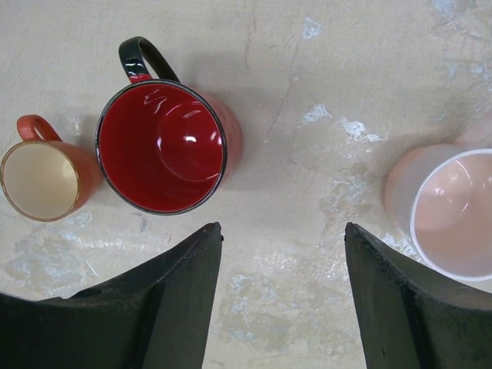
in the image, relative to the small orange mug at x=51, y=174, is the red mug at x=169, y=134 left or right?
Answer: right
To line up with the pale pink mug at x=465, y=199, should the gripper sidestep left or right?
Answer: right
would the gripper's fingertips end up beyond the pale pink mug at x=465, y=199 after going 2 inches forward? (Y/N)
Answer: N
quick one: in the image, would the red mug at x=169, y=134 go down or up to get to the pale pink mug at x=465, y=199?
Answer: down
